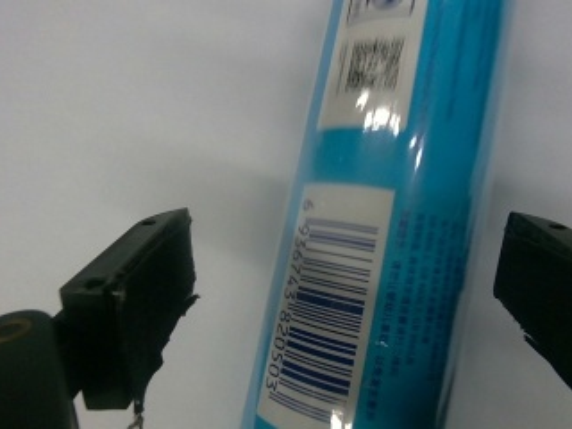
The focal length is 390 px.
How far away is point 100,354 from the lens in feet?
0.218

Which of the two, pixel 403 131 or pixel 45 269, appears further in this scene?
pixel 45 269

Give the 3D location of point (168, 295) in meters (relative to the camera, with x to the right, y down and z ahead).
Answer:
(-0.025, 0.017, 0.084)

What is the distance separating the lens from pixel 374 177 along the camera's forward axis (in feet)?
0.308

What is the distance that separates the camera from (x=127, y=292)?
0.067 metres

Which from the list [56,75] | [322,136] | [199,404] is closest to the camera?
[322,136]

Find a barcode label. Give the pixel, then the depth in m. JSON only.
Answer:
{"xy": [333, 302], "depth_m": 0.092}

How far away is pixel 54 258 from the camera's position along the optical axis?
0.560 ft

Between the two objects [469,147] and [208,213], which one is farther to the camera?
[208,213]

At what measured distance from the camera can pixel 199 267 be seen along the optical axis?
0.160 metres

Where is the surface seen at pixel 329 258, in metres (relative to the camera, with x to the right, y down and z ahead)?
(0.011, 0.011, 0.095)

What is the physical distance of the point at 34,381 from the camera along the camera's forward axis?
0.052 metres

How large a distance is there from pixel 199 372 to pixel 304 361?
0.078m

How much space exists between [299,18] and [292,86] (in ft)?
0.102

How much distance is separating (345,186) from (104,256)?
56 millimetres

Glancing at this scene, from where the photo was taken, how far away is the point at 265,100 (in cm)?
16.5

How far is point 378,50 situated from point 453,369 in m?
0.084

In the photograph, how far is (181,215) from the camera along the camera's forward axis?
0.093 metres

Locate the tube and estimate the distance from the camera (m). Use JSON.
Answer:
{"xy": [401, 161], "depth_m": 0.092}
